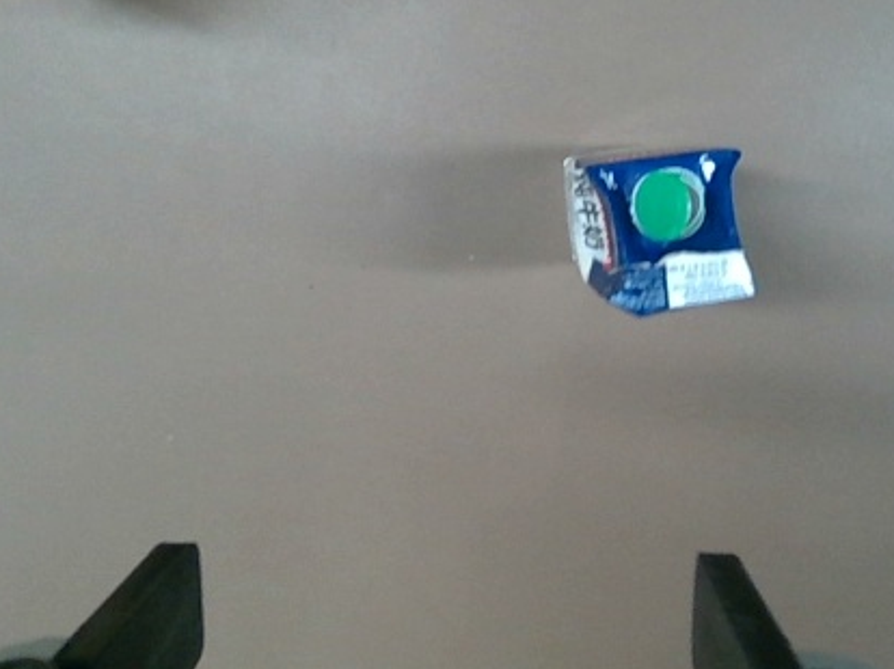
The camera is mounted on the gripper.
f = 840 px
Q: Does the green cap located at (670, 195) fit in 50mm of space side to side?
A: yes
